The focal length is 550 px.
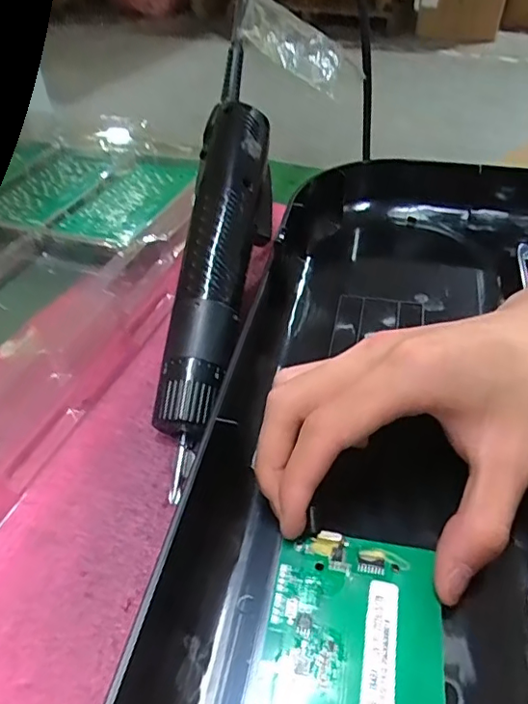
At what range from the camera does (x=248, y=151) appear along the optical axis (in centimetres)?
30.8

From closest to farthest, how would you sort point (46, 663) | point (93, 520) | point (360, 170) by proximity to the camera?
point (46, 663) → point (93, 520) → point (360, 170)

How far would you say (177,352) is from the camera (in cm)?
25.9

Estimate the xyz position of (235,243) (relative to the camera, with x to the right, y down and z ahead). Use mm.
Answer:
(-15, -57, 288)

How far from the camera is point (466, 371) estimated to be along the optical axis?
20.5 centimetres

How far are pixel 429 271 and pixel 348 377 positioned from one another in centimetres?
19.3

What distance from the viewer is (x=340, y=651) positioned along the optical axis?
18.7 centimetres

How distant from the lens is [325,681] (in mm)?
180

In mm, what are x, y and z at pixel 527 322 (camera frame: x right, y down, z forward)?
(111, -12, 231)

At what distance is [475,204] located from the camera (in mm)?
375

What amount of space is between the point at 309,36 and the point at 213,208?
14.0cm

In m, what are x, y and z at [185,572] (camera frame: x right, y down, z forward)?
(-0.032, 0.089, 0.220)

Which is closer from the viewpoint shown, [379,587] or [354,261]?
[379,587]

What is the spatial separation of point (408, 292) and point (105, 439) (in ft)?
0.77

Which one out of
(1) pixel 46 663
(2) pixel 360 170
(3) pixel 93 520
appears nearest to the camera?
(1) pixel 46 663

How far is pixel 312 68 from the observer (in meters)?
0.33

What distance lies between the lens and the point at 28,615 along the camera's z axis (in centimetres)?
20.8

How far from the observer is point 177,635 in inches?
7.88

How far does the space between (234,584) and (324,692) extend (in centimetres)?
5.0

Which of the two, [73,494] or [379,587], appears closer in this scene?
[379,587]

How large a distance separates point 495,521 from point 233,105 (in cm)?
26.0

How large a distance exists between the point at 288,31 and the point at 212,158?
0.351ft

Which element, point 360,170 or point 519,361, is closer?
point 519,361
